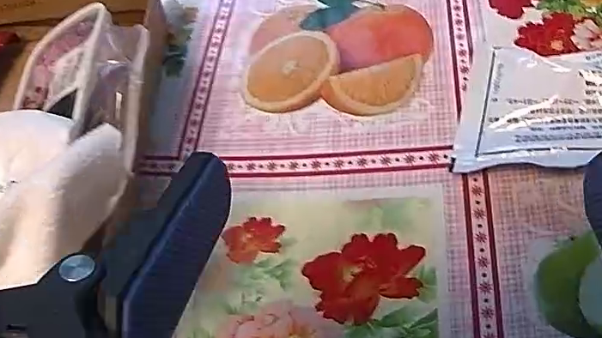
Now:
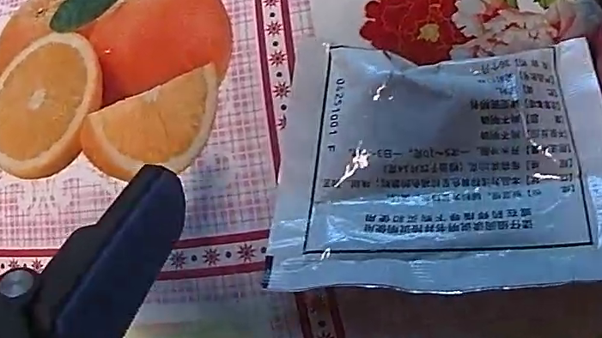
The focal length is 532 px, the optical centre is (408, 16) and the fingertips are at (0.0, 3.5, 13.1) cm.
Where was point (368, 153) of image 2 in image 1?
[518, 102]
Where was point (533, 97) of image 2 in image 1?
out of view
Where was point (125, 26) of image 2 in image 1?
[357, 30]
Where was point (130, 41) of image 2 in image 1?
[361, 38]
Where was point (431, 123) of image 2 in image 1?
[556, 85]
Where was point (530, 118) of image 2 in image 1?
out of view
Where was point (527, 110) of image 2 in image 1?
out of view
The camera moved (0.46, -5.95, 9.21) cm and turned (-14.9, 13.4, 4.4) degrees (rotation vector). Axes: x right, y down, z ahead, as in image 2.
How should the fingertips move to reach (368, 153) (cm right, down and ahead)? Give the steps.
In image 1: (518, 102)
Lens distortion: small
Without the rotation = (518, 102) rotated by (14.9, -13.4, -4.4) degrees = (392, -42)
Disparity in y = -42 - 153 = -195 px
Pixels from centre = -42 - 16 = -58 px
Depth = (focal length · move down - pixels from centre · move ahead) / disparity = (532 · (-5.95) - (-58) · 9.21) / (-195) = (-3165.4 - (-534.18)) / (-195) = -2631.22 / (-195) = 13.5 cm
Right of the camera = (x - centre x) · depth / focal length = (368 - 408) · 13.5 / 532 = -1.0 cm
Down from the camera = (y - centre y) · depth / focal length = (153 - 16) · 13.5 / 532 = 3.5 cm
From the fingertips = (right, down, depth) - fingertips = (-1.0, 3.5, 13.5) - (0.0, 3.5, 13.1) = (-1.0, 0.0, 0.4) cm
Is that point where the fingertips would close? yes
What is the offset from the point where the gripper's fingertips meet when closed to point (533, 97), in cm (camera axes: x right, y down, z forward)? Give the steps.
In image 1: out of view, so can't triangulate
Depth by eye ≈ 14.2 cm
Right of the camera = (x - centre x) · depth / focal length = (533 - 408) · 14.2 / 532 = 3.3 cm
Down from the camera = (y - centre y) · depth / focal length = (97 - 16) · 14.2 / 532 = 2.2 cm
From the fingertips = (right, down, depth) - fingertips = (3.3, 2.2, 14.2) - (0.0, 3.5, 13.1) = (3.3, -1.3, 1.1) cm
Is that point where the fingertips would close? maybe
